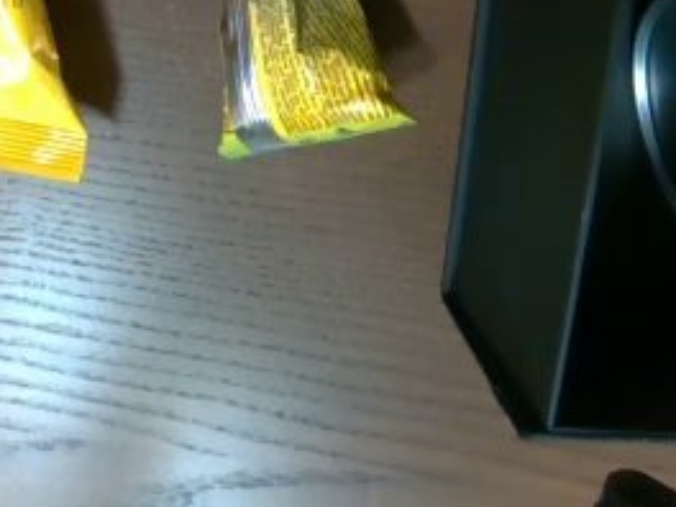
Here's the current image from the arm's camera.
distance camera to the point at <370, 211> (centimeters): 25.8
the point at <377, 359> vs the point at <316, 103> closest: point at <316, 103>
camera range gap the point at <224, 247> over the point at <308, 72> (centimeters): 5.2
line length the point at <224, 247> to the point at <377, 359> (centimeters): 6.2
